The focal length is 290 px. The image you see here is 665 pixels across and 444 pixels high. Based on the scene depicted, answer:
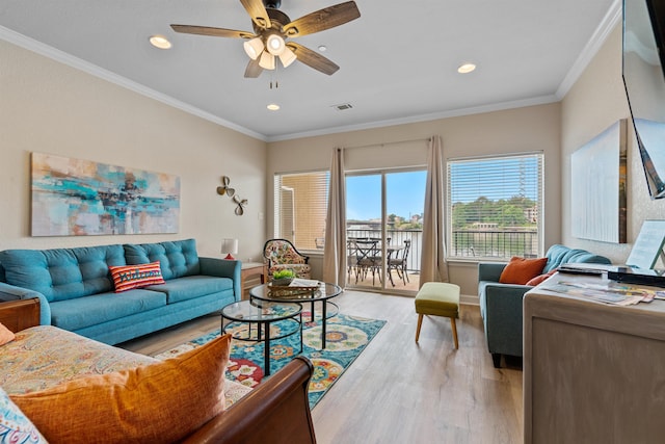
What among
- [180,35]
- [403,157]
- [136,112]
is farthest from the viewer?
[403,157]

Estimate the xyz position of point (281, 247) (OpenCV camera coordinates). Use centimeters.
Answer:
(-90, 46, 513)

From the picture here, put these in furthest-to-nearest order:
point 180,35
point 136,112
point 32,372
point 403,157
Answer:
1. point 403,157
2. point 136,112
3. point 180,35
4. point 32,372

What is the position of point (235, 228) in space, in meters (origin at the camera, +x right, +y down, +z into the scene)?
(-1.62, 0.10, 4.88)

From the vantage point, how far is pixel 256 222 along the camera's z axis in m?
5.38

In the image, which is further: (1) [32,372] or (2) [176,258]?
(2) [176,258]

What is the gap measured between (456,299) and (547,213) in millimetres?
2124

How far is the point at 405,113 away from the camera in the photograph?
439 centimetres

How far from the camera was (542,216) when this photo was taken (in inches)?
151

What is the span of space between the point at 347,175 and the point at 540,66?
292cm

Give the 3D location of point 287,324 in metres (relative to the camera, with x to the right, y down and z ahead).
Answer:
(-0.49, 1.11, 3.16)

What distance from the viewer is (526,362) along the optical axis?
0.96m

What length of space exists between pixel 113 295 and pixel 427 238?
380 cm

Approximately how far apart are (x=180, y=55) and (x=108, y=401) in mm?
3143

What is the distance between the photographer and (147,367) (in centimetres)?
72

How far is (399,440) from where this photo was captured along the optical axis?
62.6 inches

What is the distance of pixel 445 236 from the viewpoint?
4.34m

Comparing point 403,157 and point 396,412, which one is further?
point 403,157

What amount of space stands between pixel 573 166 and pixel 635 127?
7.33 feet

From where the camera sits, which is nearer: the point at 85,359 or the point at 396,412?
the point at 85,359

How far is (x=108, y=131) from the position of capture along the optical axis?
3.24 metres

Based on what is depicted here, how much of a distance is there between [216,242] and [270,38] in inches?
128

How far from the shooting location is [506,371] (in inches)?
90.0
